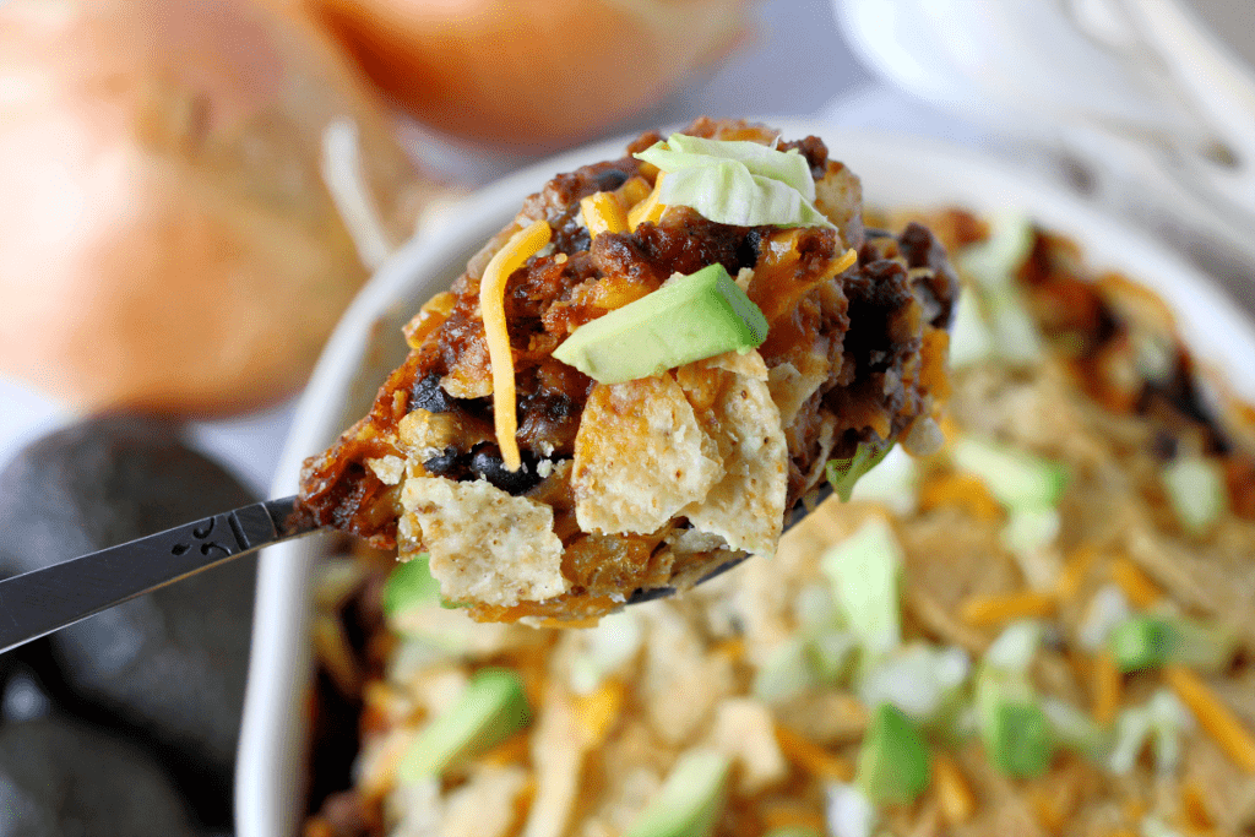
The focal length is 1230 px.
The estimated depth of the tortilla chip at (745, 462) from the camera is 17.2 cm.
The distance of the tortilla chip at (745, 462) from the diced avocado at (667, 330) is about 2.3 cm.
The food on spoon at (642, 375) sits 16.5 cm from the camera.
